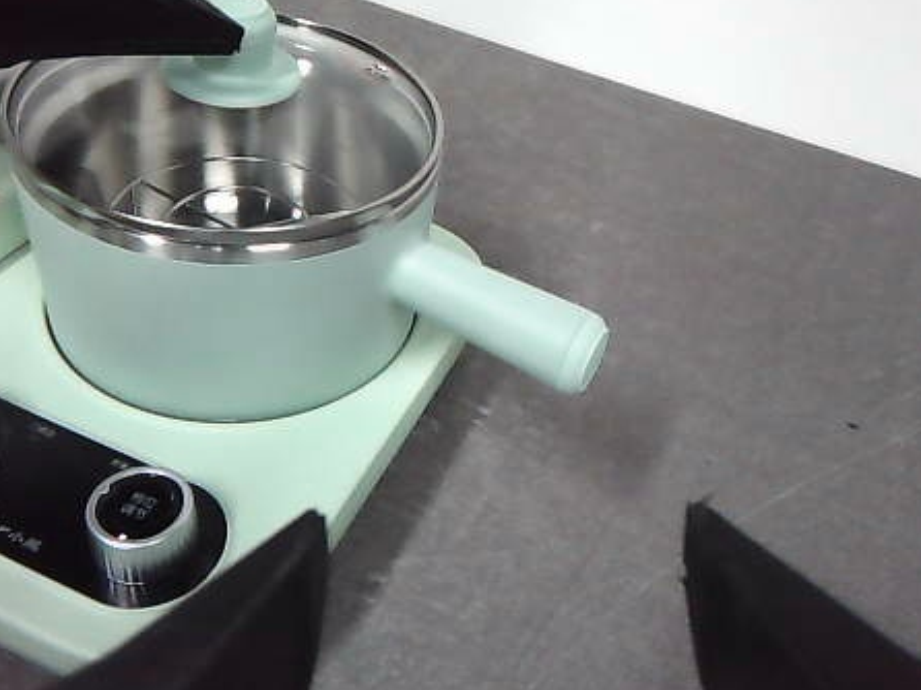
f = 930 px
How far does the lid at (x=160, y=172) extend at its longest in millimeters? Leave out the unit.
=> 150
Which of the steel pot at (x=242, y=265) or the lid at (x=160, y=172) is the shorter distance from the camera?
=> steel pot
